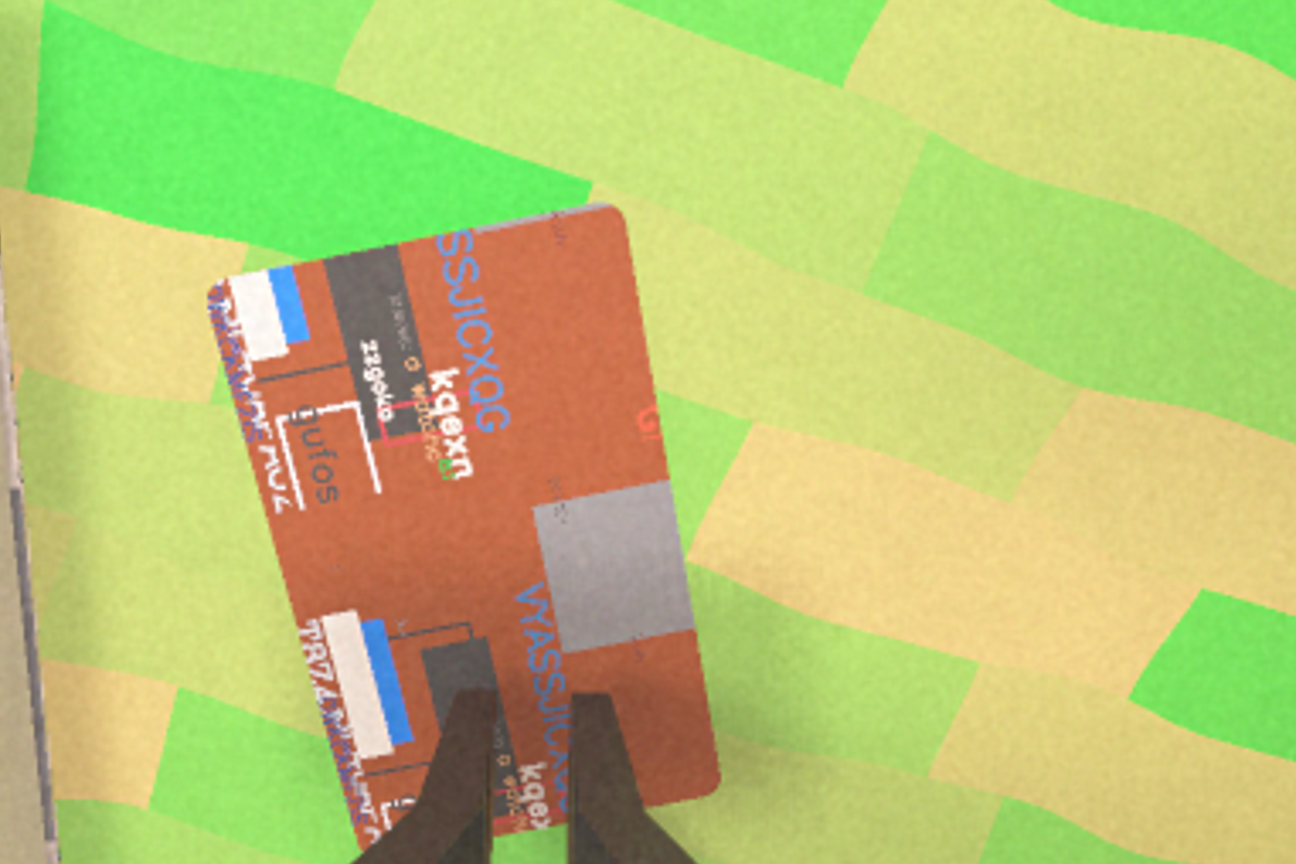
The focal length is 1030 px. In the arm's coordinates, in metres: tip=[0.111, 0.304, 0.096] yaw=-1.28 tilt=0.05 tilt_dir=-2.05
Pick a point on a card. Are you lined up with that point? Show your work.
Card: pixel (474, 505)
Going straight down, the gripper lands at: (530, 729)
Gap right in the image ≈ -0.009 m
Gap up in the image ≈ 0.033 m
Image right, in the arm's axes = (cos(yaw), sin(yaw)) = (cos(-1.28), sin(-1.28)) = (0.287, -0.958)
Image up, in the arm's axes = (-sin(yaw), cos(yaw)) = (0.958, 0.287)
Move = gap right · image right + gap up · image up = -0.009 · (0.287, -0.958) + 0.033 · (0.958, 0.287) = (0.029, 0.018) m
Target = tip + move = (0.111, 0.304) + (0.029, 0.018) = (0.140, 0.322) m
Length of the move = √(0.029² + 0.018²) = 0.034 m
Lined up (within 0.02 m)? 0.034 ≥ 0.02, so no
